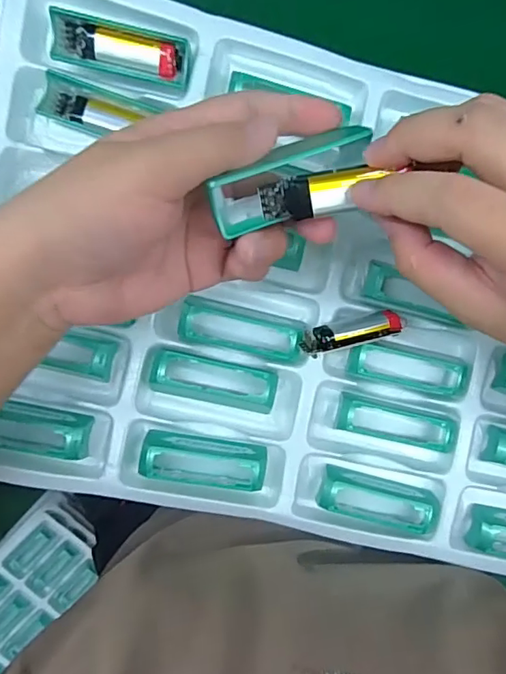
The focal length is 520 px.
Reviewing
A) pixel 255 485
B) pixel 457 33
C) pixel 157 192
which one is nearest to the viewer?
pixel 157 192

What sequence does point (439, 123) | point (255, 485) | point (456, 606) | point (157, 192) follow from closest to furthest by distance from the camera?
1. point (439, 123)
2. point (157, 192)
3. point (456, 606)
4. point (255, 485)

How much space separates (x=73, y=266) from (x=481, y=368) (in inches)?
10.23

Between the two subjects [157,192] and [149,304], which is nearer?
[157,192]

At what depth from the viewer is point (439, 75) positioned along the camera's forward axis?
0.710 metres

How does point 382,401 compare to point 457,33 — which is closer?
point 382,401

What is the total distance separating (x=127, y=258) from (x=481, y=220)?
14.2 centimetres

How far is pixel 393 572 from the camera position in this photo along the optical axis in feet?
0.959

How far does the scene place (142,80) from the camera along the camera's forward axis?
1.139 feet

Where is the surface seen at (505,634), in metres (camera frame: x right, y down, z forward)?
(0.137, 0.162, 0.260)

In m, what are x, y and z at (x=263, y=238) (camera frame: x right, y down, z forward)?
(0.006, -0.045, 0.243)

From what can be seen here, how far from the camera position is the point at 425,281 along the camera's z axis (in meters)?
0.220

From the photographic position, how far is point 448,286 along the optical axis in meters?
0.216

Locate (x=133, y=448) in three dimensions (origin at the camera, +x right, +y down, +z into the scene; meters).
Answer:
(-0.074, 0.072, 0.346)

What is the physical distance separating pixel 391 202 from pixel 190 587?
8.75 inches

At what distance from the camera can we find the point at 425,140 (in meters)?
0.192

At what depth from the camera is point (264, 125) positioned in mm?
229

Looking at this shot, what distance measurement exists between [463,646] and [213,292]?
9.89 inches

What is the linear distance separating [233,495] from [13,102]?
0.931 ft

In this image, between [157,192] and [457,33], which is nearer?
[157,192]

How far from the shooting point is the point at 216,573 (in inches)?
11.58

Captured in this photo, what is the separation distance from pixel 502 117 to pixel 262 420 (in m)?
0.239

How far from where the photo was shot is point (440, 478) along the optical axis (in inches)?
13.21
